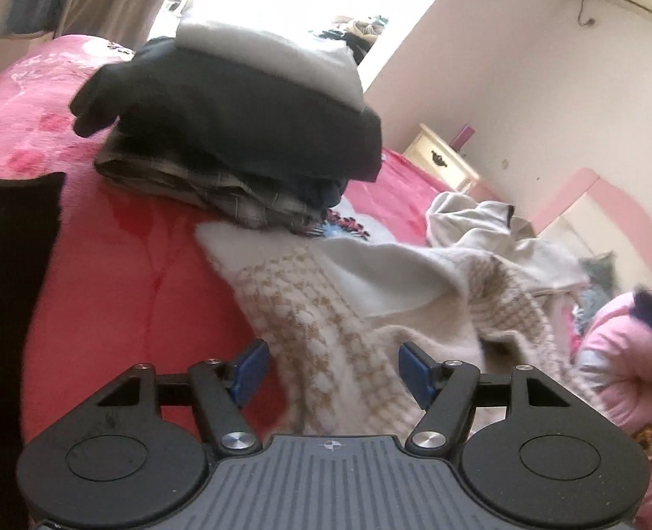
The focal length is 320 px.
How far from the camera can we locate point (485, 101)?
5.440 feet

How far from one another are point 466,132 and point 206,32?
5.489 feet

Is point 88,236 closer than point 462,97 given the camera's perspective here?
Yes

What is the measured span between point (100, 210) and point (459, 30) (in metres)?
1.934

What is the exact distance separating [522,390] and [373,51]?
6.477ft

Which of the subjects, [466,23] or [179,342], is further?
[466,23]

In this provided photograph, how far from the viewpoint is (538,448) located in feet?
0.162

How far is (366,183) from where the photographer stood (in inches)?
23.05

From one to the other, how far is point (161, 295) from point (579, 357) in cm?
63.2

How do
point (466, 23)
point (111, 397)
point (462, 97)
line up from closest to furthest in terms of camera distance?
point (111, 397) < point (466, 23) < point (462, 97)

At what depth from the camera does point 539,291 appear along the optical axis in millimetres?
482

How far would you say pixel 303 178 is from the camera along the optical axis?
0.298 metres

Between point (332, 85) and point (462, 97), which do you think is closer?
point (332, 85)

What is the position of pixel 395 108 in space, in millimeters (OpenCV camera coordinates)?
(383, -884, 1632)

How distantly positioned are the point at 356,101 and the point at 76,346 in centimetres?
30.6

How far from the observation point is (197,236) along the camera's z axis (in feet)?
0.857

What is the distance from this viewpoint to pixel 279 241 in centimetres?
31.6

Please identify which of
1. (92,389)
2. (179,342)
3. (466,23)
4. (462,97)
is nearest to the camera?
(92,389)

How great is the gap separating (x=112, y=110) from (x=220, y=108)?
0.283ft

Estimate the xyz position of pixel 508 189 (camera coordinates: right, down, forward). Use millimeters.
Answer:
(1029, -431, 1578)

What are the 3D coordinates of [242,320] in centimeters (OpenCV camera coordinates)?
(-6.4, 4.2, 23.6)

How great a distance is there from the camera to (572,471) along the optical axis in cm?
4.0

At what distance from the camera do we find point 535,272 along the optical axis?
534 mm
